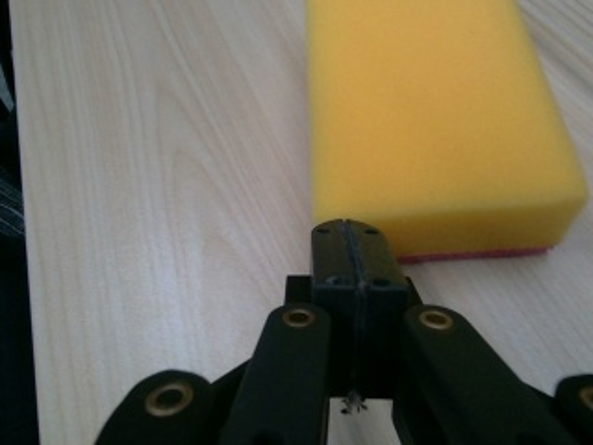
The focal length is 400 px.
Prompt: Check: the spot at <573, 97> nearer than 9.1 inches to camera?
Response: yes

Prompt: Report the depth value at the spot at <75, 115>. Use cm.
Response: 19.1 centimetres

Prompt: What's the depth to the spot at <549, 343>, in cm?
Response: 11.0 centimetres

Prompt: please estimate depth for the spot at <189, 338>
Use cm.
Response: 13.1 centimetres

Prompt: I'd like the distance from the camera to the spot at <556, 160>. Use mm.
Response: 105 millimetres

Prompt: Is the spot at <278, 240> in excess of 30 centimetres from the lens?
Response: no

